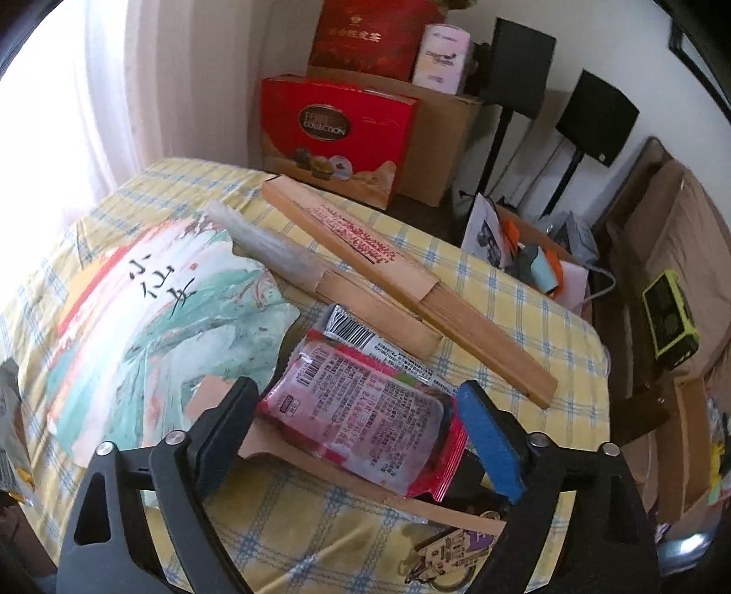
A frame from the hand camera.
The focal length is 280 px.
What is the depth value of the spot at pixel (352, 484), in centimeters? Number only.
9
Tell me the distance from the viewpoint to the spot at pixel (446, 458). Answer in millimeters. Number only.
97
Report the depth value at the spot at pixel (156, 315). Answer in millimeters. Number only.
135
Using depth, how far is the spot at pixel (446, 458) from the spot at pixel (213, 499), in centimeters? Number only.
11
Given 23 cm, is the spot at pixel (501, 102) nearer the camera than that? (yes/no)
No
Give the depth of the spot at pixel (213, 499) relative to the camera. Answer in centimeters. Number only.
10
